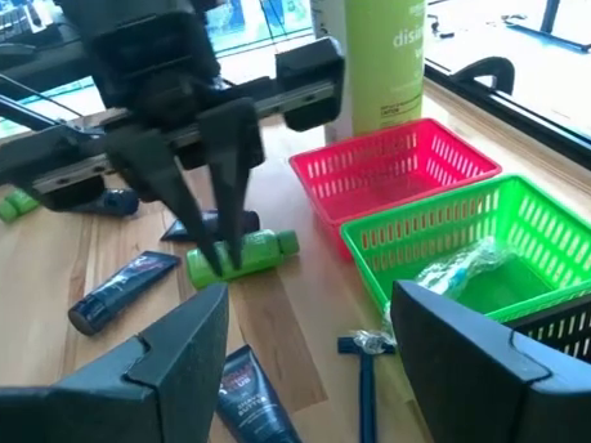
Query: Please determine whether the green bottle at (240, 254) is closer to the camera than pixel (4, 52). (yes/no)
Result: Yes.
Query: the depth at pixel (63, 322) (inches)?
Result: Approximately 13.7 inches.
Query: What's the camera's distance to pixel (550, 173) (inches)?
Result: 16.5 inches from the camera.
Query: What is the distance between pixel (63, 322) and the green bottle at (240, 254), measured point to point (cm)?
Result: 23.8 centimetres or so.
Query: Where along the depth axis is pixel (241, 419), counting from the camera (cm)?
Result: I'd estimate 24.3 centimetres.
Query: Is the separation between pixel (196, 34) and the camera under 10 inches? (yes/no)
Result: Yes.
